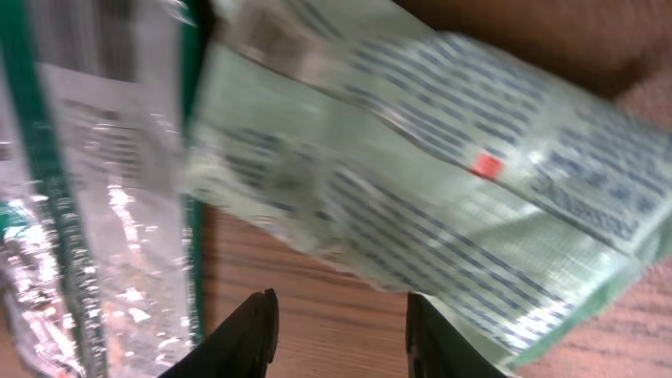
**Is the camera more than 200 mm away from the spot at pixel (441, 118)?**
No.

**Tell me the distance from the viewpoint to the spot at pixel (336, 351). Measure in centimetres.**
I'd estimate 14.9 cm.

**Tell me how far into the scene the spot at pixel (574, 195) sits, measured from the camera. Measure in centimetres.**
That's 8.1 cm.

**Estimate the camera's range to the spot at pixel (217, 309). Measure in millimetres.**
Estimated at 159 mm.

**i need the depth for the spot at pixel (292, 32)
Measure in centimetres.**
About 9.3 cm.

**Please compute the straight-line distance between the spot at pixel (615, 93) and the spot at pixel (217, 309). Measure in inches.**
Best guess: 6.6 in.

